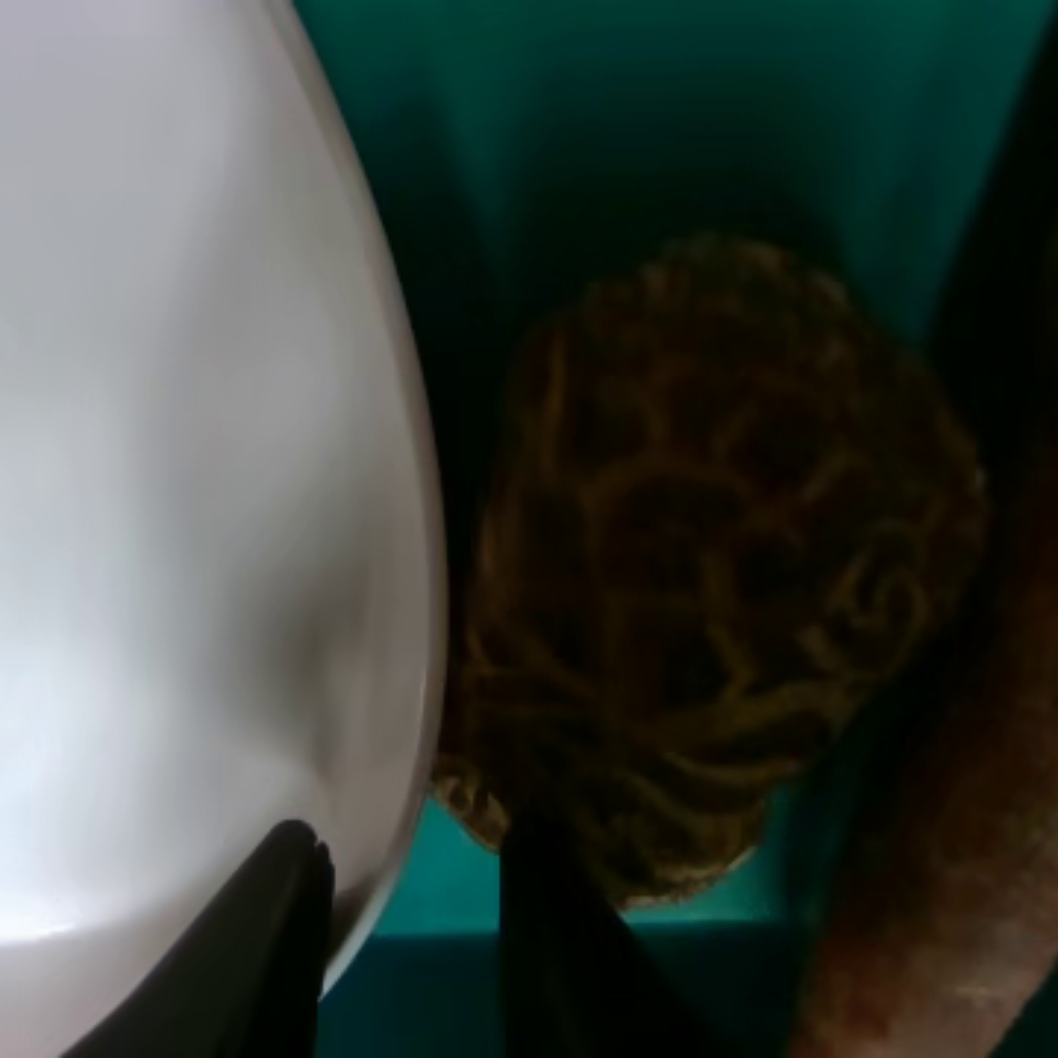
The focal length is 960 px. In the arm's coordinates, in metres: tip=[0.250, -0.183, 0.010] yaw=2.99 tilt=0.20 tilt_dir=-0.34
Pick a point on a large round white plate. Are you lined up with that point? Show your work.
Large round white plate: pixel (121, 636)
Spot straight below the gripper: (432, 776)
Error right in the picture ≈ -0.039 m
Error up in the picture ≈ 0.011 m
Picture right, in the arm's axes = (cos(yaw), sin(yaw)) = (cos(2.99), sin(2.99)) = (-0.989, 0.151)
Picture up, in the arm's axes = (-sin(yaw), cos(yaw)) = (-0.151, -0.989)
Move = error right · picture right + error up · picture up = -0.039 · (-0.989, 0.151) + 0.011 · (-0.151, -0.989) = (0.037, -0.017) m
Target = tip + move = (0.250, -0.183) + (0.037, -0.017) = (0.287, -0.200) m
Length of the move = √(0.037² + (-0.017)²) = 0.041 m
Lined up (within 0.02 m)? 0.041 ≥ 0.02, so no
